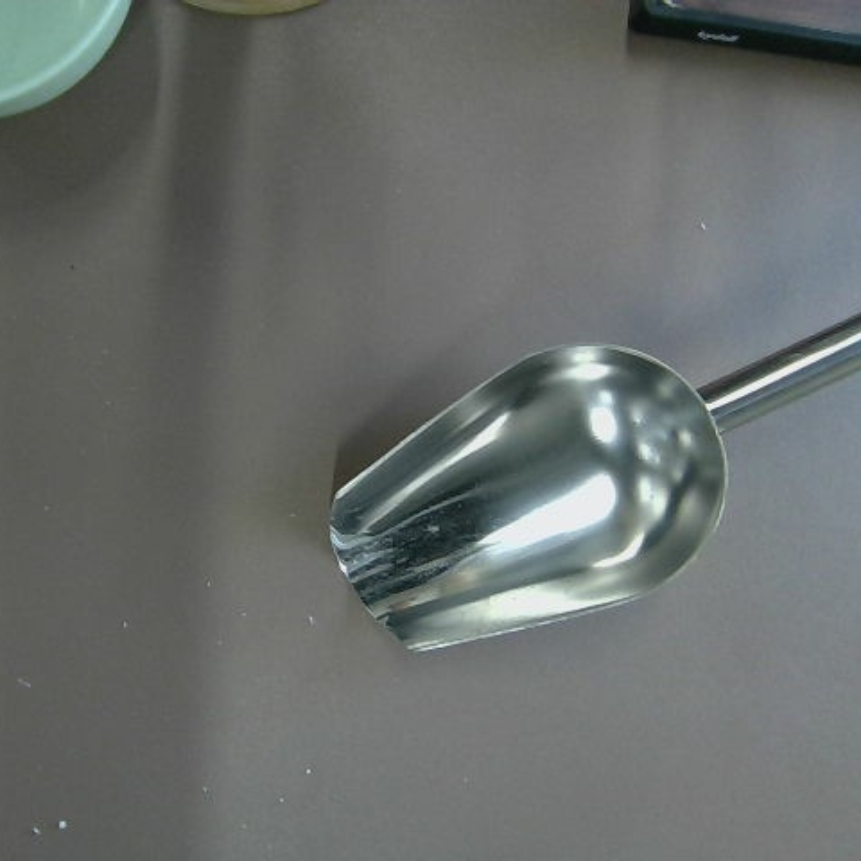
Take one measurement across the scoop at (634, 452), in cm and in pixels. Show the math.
True span ≈ 8.9 cm
Edges: (607, 347), (668, 578)
Apparent span = √((668 - 607)² + (578 - 347)²) = 239 px
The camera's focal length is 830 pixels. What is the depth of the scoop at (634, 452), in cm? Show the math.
Distance from the camera = focal length · true span / apparent span = 830 · 8.9 / 239 = 30.9 cm
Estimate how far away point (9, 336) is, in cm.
32.9
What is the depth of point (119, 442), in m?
0.33
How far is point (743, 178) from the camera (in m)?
0.34
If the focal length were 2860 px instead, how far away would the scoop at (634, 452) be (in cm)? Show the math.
Distance from the camera = focal length · true span / apparent span = 2860 · 8.9 / 239 = 106.5 cm
